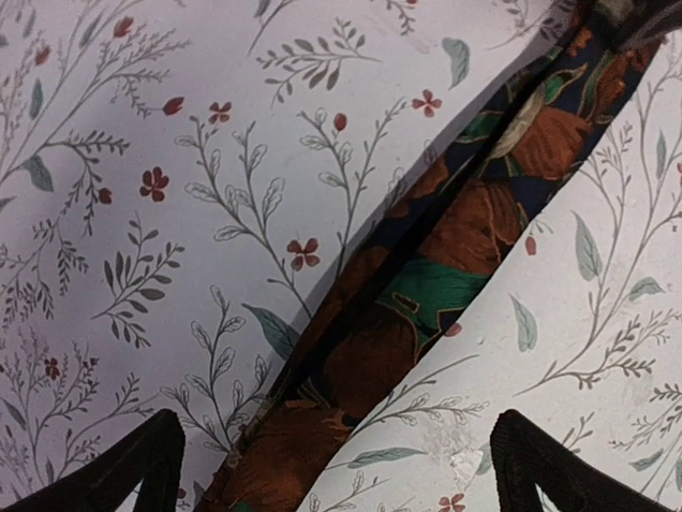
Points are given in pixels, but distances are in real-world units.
> So how far is point 355,93 from point 537,228?
0.098 m
> Give me the range from the camera to point 596,338.
0.140 m
> In the actual world, point 320,363 is how far from point 594,313?
0.126 m
> How far is point 355,93 from where the picture was taken?
0.147 m
> If you measured straight from point 596,338 to point 604,192 with a ruler, what would you get?
0.068 m
> Can you tell how far point 320,363 is from the camera?
0.132 m
